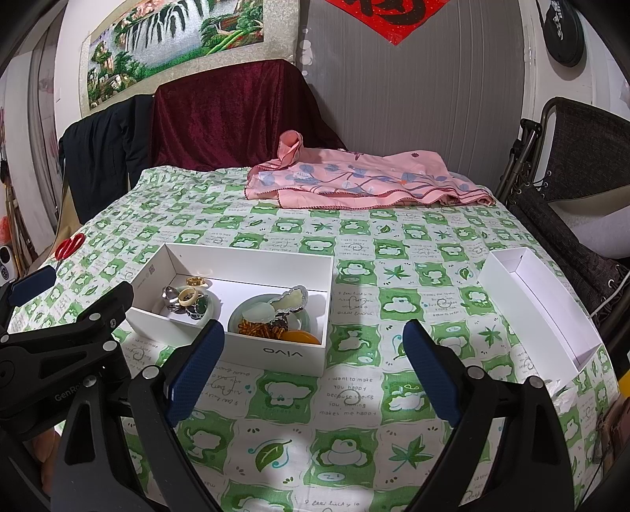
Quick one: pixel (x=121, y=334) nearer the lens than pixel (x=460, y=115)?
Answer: yes
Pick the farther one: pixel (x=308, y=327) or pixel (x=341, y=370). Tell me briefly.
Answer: Pixel (x=308, y=327), I'd say.
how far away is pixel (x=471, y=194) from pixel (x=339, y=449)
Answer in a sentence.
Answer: My estimate is 520 millimeters.
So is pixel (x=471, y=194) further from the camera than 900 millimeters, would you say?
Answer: no
